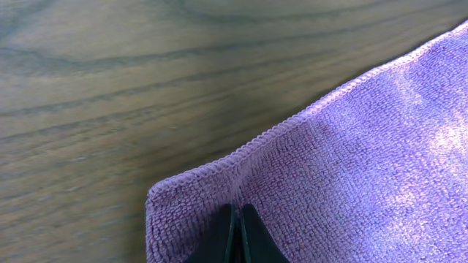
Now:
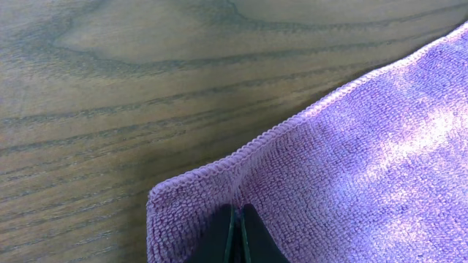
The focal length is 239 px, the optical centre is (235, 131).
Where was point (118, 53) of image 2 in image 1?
[61, 52]
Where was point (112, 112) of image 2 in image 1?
[52, 110]
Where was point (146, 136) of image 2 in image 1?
[84, 134]
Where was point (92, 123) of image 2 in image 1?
[31, 121]
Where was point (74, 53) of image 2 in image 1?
[17, 53]
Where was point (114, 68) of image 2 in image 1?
[57, 67]
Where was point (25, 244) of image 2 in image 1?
out of view
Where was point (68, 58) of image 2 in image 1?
[11, 57]
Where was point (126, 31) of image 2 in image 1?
[71, 30]
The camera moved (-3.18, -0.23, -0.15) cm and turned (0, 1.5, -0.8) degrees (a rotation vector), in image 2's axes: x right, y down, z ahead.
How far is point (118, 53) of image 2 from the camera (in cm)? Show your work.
In image 1: (61, 52)
Lens distortion: small
Corrected for the turn = (61, 52) rotated by (0, -1.5, 0.8) degrees = (52, 48)
Parallax in x = 52 − 118 = -66 px
Pixels from centre = 52 − 235 = -183 px
Depth = (focal length × move right − pixels from centre × move ahead) ÷ parallax = (239 × (-3.18) − (-183) × (-0.15)) ÷ (-66) = (-760.02 − 27.45) ÷ (-66) = -787.47 ÷ (-66) = 11.9 cm
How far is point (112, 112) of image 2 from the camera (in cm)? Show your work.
In image 1: (52, 110)
Lens distortion: small
Corrected for the turn = (52, 110) rotated by (0, -1.5, 0.8) degrees = (42, 107)
Parallax in x = 42 − 112 = -70 px
Pixels from centre = 42 − 235 = -193 px
Depth = (focal length × move right − pixels from centre × move ahead) ÷ parallax = (239 × (-3.18) − (-193) × (-0.15)) ÷ (-70) = (-760.02 − 28.95) ÷ (-70) = -788.97 ÷ (-70) = 11.3 cm
